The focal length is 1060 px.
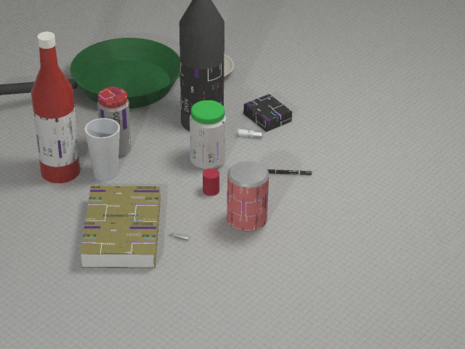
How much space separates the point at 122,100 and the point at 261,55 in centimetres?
49.2

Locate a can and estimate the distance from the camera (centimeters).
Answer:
(247,195), 186.0 centimeters

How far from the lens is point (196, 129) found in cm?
200.3

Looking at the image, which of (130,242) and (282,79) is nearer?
(130,242)

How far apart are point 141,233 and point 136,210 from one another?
0.213 feet

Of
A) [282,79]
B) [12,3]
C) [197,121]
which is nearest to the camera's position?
[197,121]

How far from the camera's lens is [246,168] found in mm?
1884

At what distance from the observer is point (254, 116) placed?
7.140 feet

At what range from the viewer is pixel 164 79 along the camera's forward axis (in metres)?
2.31

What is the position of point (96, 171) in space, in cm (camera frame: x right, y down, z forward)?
(-26.0, -0.6, 201.5)

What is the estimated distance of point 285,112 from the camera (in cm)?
217.1

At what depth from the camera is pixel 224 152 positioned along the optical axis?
2.05m

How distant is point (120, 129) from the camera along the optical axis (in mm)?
2041

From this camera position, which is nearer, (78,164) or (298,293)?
(298,293)

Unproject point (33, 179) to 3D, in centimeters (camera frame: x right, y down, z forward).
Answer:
(-38.1, 1.0, 202.6)

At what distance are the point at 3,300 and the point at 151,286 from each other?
24.7cm

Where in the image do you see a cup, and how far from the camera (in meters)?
(103, 147), 1.968 meters

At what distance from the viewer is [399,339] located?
5.610 feet

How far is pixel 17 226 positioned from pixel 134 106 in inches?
16.66
